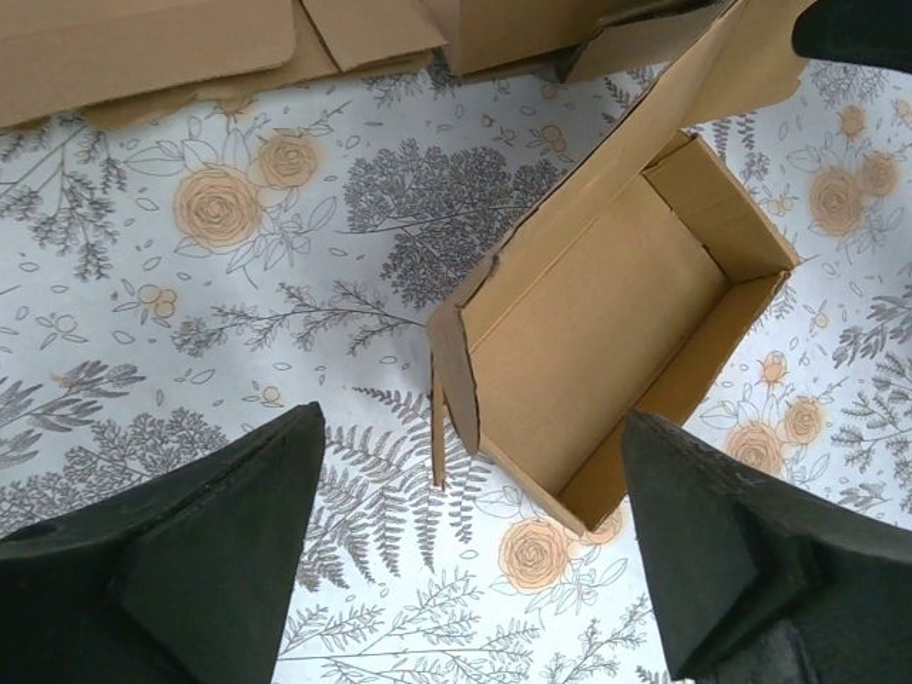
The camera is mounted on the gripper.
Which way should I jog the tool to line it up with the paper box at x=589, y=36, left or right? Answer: The paper box at x=589, y=36? right.
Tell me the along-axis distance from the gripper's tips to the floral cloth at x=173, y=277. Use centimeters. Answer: Around 12.7 centimeters forward.
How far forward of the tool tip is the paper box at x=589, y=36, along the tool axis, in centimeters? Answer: Roughly 21.6 centimeters.
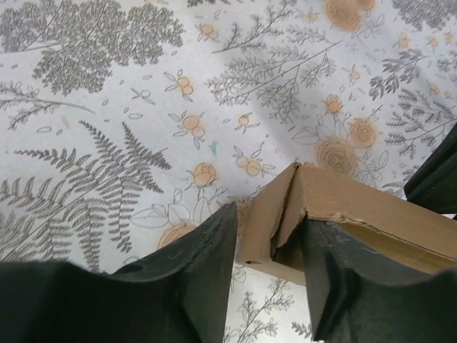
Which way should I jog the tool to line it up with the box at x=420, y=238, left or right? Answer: The box at x=420, y=238? right.
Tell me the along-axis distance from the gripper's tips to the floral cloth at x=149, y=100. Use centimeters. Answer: Around 11.6 centimeters forward.
